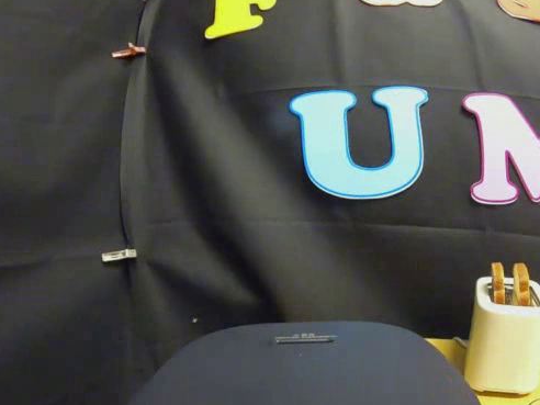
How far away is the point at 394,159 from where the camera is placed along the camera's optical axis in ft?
2.52

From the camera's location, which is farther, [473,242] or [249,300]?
[249,300]

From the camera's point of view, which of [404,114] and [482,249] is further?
[404,114]

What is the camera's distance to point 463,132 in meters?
0.71

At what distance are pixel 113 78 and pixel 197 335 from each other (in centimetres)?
91.7

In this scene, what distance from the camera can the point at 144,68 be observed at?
3.300 feet

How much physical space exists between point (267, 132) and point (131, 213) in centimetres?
45.8

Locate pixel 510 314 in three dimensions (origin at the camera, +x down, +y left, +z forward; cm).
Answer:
(16.1, -34.5, 38.9)

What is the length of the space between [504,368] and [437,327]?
1.047 ft

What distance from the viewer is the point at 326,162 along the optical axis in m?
0.82

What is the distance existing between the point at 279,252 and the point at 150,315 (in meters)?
0.45

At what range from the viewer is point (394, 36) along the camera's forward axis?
0.78m

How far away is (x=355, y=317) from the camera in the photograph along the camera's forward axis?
2.512ft

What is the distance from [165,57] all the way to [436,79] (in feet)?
2.53

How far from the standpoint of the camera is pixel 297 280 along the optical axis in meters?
0.81

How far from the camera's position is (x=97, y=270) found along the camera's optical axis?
0.84 metres

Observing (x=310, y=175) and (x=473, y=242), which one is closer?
(x=473, y=242)

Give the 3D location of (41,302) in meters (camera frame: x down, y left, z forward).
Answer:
(0.230, 0.555, 0.679)

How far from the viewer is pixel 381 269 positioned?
2.488 ft

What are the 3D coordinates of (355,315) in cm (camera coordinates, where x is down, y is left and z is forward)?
(29.8, -20.1, 76.6)

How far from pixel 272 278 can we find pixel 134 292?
1.385 ft
